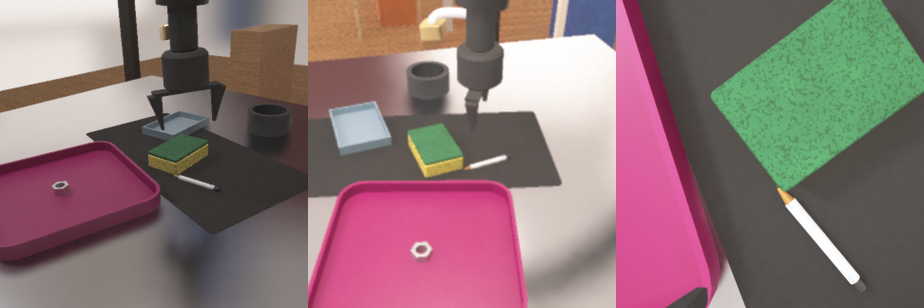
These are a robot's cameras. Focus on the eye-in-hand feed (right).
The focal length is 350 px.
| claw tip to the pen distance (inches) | 3.9 |
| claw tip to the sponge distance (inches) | 4.3 |
